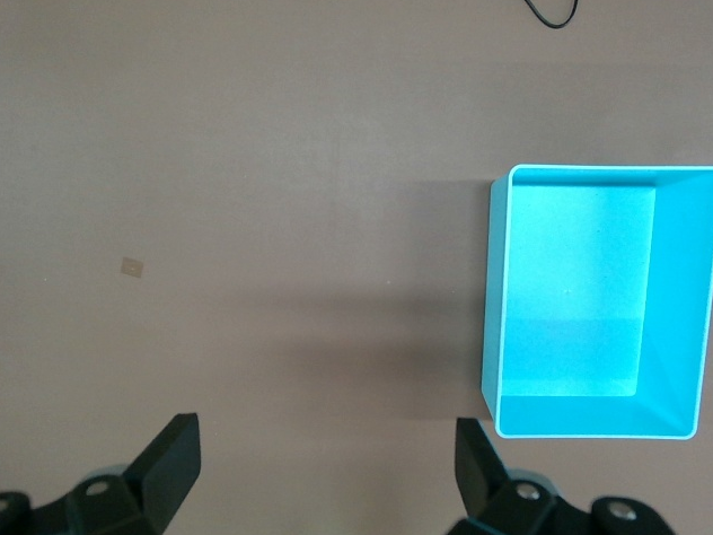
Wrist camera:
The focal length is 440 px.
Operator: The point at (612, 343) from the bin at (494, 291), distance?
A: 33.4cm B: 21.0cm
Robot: B
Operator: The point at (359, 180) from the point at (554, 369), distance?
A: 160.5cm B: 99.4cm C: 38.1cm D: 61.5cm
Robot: C
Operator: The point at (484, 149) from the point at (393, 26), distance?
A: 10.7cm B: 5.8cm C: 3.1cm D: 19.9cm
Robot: D
